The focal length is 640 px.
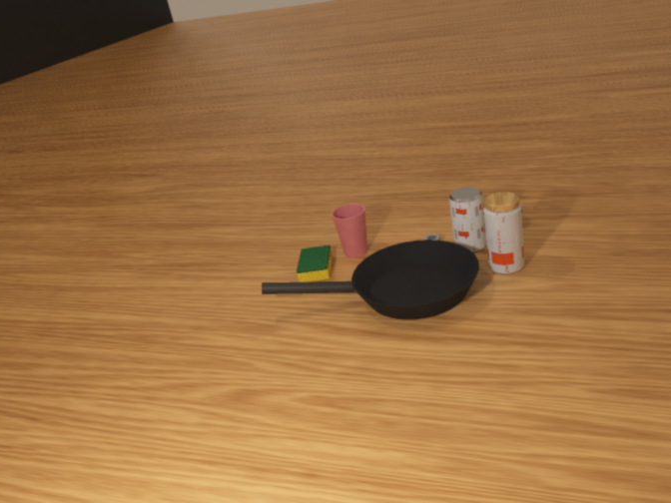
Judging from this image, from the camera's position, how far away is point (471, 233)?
126.7 cm

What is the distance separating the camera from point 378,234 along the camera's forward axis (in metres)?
1.448

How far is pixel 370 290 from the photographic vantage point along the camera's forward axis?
1.231 metres

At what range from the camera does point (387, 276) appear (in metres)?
1.265

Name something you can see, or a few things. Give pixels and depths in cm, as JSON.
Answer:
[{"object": "pan", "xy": [402, 279], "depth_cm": 124.4}, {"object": "sponge", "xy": [315, 263], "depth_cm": 131.7}, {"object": "cup", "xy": [351, 229], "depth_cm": 132.8}, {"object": "can", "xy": [468, 218], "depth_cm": 125.2}]

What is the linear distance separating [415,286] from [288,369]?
0.988 ft

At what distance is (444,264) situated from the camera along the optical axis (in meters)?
1.260

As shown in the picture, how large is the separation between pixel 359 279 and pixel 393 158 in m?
0.730

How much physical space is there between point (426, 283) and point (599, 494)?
0.544 m

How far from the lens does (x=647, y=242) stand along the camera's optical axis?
1.201 meters

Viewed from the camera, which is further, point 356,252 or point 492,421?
point 356,252

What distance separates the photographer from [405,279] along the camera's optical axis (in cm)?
124.2

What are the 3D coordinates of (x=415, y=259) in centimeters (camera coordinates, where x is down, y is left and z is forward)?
(1.7, -16.3, 128.7)

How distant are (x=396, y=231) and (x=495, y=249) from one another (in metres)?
0.316

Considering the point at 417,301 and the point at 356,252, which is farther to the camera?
the point at 356,252

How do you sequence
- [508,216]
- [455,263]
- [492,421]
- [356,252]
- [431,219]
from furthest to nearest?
[431,219]
[356,252]
[455,263]
[508,216]
[492,421]

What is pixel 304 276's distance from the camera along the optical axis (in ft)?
4.294

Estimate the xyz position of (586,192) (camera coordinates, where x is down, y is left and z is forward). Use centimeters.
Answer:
(-13.7, -57.7, 143.7)
